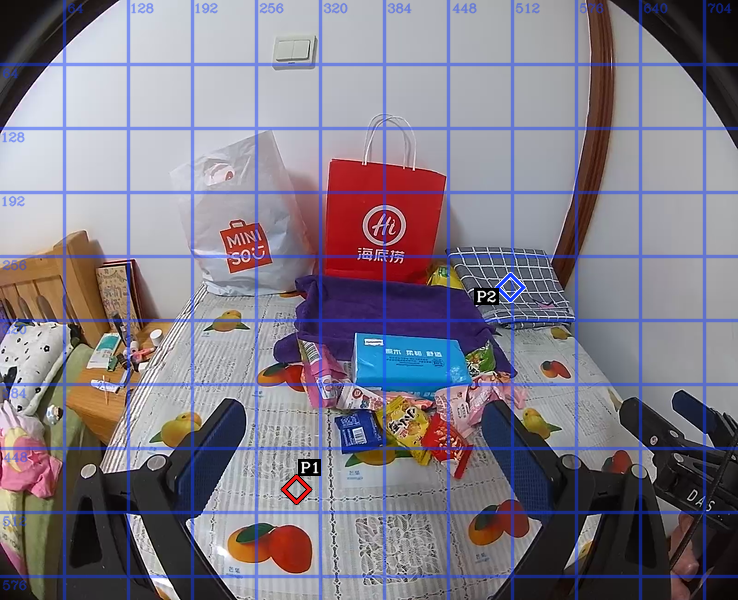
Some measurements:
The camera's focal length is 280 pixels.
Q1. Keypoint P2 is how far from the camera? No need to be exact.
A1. 63cm

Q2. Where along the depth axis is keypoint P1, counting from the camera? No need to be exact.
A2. 26cm

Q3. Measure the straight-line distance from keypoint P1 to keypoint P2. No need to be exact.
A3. 63cm

